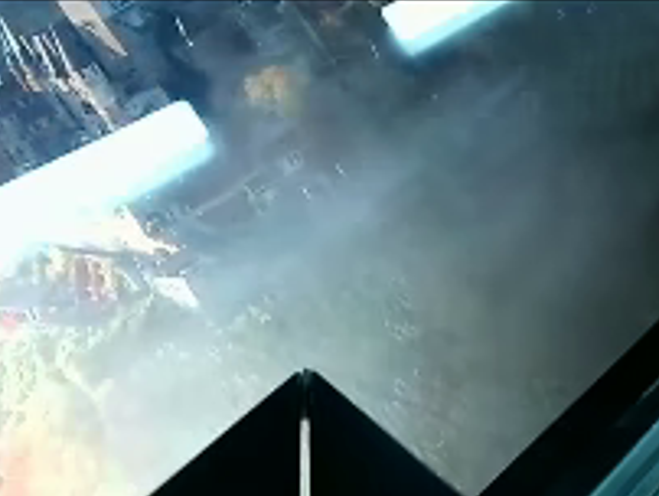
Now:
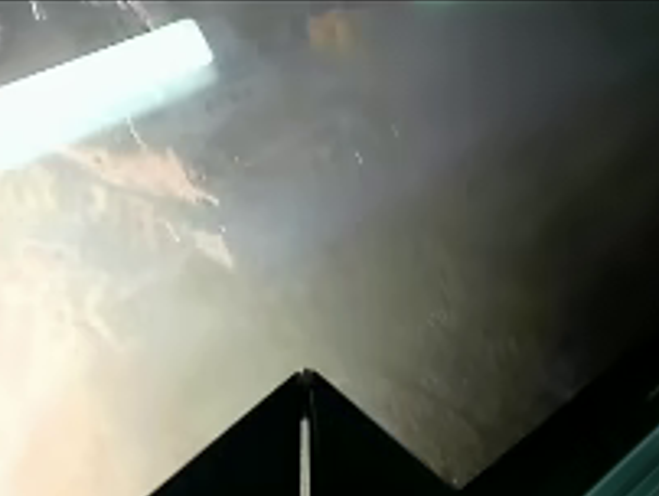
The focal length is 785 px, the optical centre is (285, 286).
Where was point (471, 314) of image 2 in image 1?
[432, 365]
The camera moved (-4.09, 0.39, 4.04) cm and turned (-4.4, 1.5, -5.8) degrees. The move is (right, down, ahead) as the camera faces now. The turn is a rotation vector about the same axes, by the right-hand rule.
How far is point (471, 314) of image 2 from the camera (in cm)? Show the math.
Match in image 1: (432, 365)
Lens distortion: small
With the camera's turn undone = (432, 365) rotated by (4.4, -1.5, 5.8) degrees = (405, 318)
Shift in x = 405 - 471 = -66 px
Pixels from centre = 405 - 285 = 120 px
Depth = (focal length × move right - pixels from centre × move ahead) / shift = (785 × (-4.09) - 120 × 4.04) / (-66) = (-3210.65 - 484.8) / (-66) = -3695.45 / (-66) = 56.0 cm
